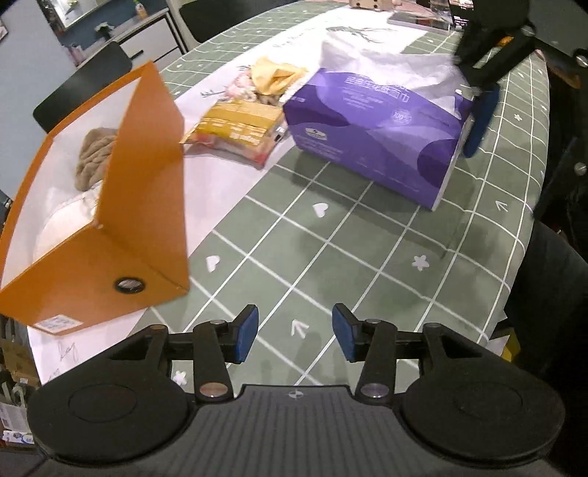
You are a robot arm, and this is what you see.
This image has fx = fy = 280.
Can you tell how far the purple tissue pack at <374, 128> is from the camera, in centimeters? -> 16.9
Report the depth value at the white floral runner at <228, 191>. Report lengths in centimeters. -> 23.9
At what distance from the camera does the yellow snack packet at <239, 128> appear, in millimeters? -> 241
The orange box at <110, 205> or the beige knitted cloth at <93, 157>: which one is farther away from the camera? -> beige knitted cloth
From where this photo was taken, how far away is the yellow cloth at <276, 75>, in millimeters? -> 269
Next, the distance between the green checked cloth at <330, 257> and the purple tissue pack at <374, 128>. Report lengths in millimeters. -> 94
